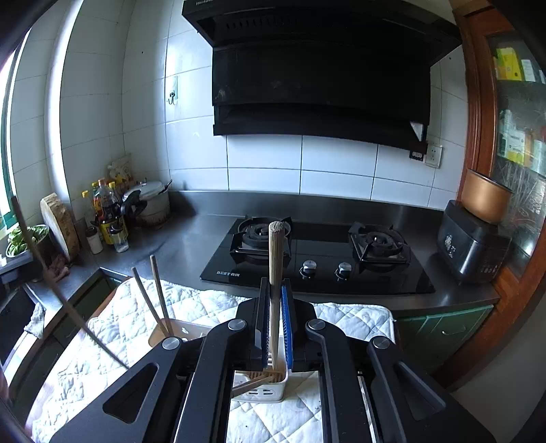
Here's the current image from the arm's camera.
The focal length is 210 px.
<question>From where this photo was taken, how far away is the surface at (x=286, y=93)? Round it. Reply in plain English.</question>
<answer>Estimated at 64 cm.</answer>
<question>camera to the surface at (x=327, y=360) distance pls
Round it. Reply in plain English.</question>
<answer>6 cm, roughly.</answer>
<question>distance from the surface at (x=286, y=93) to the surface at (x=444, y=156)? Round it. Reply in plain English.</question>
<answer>They're about 78 cm apart.</answer>
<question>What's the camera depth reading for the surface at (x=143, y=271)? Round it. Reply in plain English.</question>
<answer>Around 60 cm.</answer>
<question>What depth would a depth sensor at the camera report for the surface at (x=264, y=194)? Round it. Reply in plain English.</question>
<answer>Roughly 92 cm.</answer>
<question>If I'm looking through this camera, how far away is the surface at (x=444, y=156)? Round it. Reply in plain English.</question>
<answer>Its depth is about 70 cm.</answer>
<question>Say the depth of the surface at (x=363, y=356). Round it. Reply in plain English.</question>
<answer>7 cm, roughly.</answer>
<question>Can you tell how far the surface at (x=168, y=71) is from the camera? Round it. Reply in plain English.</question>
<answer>Looks like 70 cm.</answer>
